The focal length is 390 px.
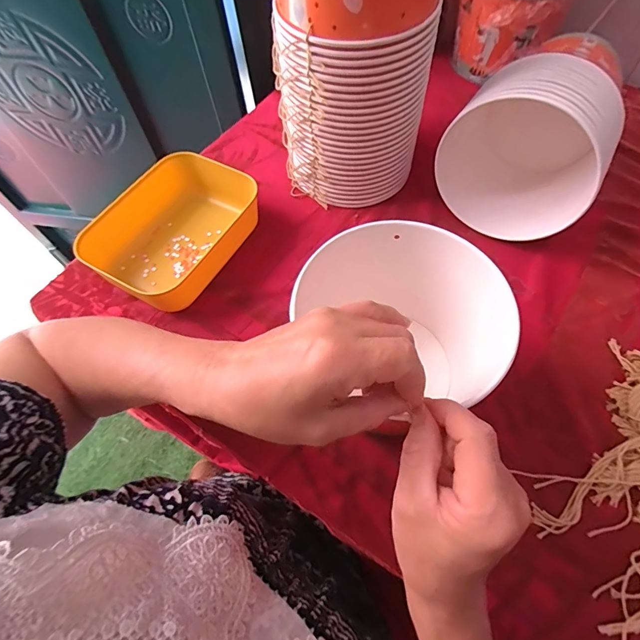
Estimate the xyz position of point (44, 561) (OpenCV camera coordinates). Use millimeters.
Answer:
(-124, 109, 181)

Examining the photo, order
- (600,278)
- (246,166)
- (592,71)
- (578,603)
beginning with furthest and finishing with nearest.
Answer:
(246,166) > (600,278) > (592,71) > (578,603)

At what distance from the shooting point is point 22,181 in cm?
108.4

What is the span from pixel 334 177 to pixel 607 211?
0.35 m

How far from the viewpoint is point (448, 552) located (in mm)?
204

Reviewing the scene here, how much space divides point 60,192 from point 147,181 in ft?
2.82

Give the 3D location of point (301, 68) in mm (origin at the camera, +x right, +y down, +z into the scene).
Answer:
(-18, -248, 381)

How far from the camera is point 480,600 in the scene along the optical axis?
230 mm

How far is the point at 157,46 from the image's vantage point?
0.65 meters

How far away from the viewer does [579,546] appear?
0.32m

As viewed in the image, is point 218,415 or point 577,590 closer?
point 218,415

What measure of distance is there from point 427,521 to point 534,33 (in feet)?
2.21

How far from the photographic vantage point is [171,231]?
1.687ft

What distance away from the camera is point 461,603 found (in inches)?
8.66

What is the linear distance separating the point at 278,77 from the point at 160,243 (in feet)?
0.80

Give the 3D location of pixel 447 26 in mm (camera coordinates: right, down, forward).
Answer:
(212, -488, 635)

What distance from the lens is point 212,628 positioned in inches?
8.56

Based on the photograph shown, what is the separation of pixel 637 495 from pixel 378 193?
0.42 metres

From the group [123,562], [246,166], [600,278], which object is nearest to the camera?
[123,562]

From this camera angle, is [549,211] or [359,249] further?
[549,211]

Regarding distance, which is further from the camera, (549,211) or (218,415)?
(549,211)

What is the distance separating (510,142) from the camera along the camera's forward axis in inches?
19.47

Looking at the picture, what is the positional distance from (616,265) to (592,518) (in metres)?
0.29
